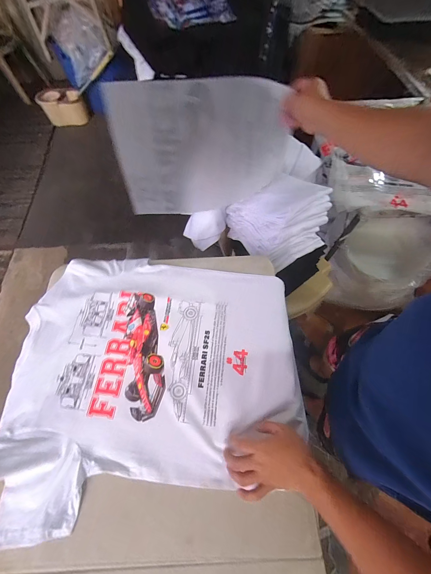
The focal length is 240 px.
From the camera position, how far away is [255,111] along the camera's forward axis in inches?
21.33

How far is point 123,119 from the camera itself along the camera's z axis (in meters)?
0.535

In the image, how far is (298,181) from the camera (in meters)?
0.752

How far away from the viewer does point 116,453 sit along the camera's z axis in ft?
1.543

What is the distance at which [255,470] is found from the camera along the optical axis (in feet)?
1.356

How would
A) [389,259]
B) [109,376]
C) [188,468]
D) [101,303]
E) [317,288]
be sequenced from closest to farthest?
[188,468] < [109,376] < [101,303] < [317,288] < [389,259]

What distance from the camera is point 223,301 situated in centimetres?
61.0

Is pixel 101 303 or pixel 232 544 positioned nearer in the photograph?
pixel 232 544

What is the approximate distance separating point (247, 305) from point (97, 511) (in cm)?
50.1

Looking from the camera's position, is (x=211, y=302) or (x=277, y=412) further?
(x=211, y=302)

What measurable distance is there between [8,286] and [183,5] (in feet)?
6.155

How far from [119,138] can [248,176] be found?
332 millimetres

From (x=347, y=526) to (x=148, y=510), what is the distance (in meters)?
0.335

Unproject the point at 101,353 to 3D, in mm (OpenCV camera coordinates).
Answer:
(-266, 155, 560)

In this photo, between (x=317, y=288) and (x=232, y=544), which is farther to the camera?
(x=317, y=288)

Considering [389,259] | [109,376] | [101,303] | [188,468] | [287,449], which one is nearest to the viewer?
[287,449]

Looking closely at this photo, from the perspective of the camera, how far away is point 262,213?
2.428 feet

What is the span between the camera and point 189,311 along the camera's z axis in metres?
0.599

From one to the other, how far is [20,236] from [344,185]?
2.024m

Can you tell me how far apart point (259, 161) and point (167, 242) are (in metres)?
1.192

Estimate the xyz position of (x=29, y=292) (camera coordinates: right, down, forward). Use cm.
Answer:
(-118.6, 3.2, 153.2)

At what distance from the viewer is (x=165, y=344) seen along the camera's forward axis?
562 mm

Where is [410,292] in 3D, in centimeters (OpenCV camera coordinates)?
(96.1, 2.9, 118.3)
